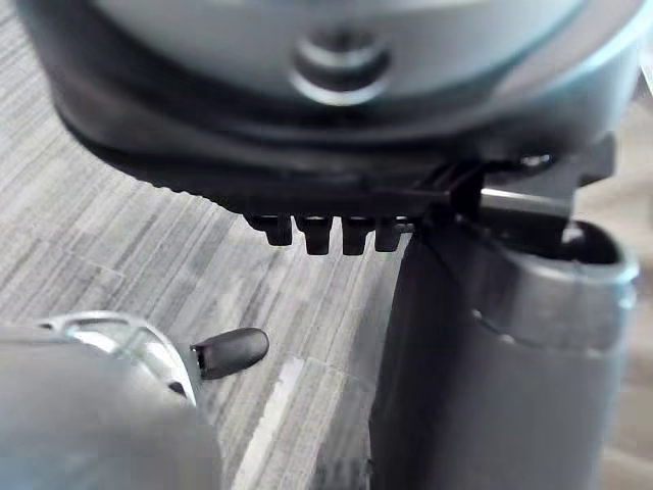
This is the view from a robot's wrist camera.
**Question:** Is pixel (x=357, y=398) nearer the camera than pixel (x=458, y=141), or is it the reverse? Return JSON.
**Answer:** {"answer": "pixel (x=458, y=141)"}

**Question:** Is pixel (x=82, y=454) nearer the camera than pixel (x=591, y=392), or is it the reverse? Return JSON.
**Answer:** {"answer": "pixel (x=591, y=392)"}

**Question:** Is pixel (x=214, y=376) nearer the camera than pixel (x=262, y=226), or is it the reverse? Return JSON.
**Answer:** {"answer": "pixel (x=262, y=226)"}

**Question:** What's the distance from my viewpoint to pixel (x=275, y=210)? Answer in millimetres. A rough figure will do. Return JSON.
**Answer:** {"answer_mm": 81}

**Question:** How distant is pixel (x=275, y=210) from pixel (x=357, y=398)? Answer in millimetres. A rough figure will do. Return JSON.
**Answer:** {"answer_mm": 626}

